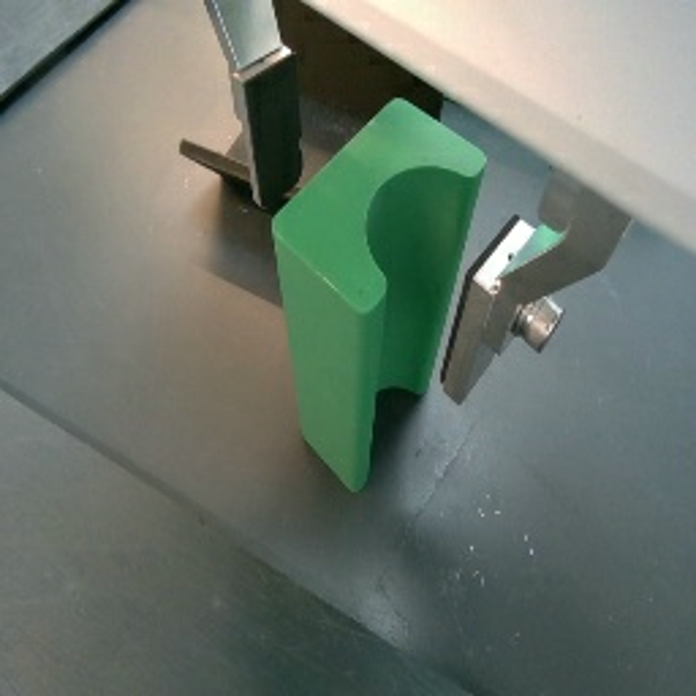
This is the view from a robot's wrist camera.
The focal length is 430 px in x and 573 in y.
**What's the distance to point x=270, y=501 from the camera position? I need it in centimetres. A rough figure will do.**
19 cm

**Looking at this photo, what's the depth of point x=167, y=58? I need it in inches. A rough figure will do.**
13 in

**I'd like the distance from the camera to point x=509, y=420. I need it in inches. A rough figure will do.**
8 in

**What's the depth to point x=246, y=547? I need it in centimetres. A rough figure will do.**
18 cm

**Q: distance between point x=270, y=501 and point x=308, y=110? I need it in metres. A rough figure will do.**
0.20 m

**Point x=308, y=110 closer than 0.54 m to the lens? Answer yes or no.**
yes

